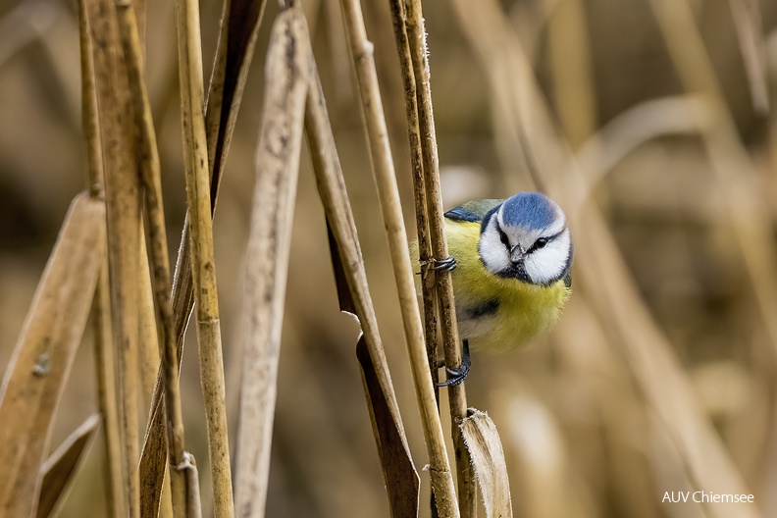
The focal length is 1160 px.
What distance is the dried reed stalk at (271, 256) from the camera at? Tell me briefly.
About 28.8 cm.

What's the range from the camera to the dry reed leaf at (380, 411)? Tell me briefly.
The camera is 32.3 cm from the dry reed leaf at (380, 411).

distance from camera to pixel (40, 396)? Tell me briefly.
Looks like 30.7 cm.

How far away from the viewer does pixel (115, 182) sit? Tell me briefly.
Depth: 30.0 cm.

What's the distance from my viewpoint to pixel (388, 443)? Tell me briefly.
32.4 cm from the camera.

